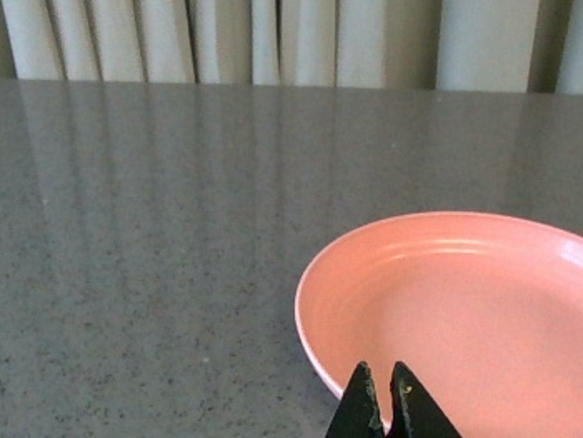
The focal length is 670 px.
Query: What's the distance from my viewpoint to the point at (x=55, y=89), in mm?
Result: 704
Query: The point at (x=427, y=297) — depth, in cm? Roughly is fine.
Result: 37
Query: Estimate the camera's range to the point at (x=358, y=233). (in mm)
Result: 387
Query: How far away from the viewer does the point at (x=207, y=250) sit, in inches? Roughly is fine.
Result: 17
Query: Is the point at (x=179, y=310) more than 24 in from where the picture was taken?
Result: No
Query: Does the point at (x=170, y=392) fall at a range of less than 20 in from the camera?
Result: Yes
